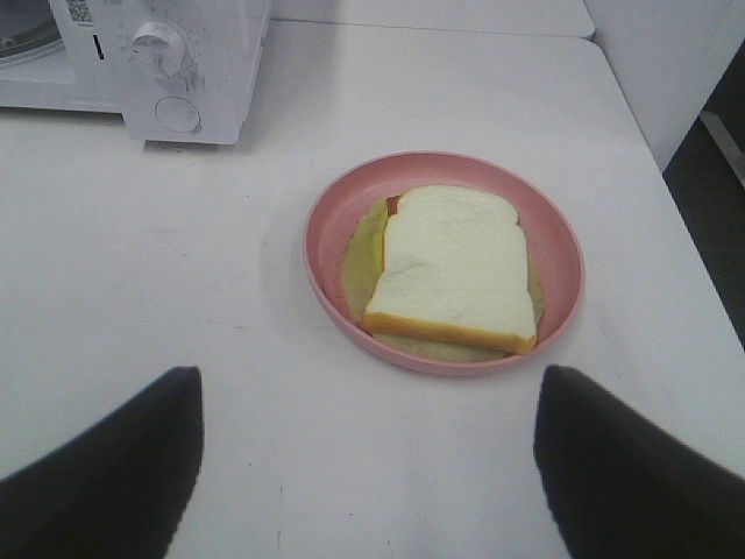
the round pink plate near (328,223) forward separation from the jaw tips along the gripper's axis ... 341 millimeters
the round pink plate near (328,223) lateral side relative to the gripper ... left
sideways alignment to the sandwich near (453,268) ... right: 60 millimeters
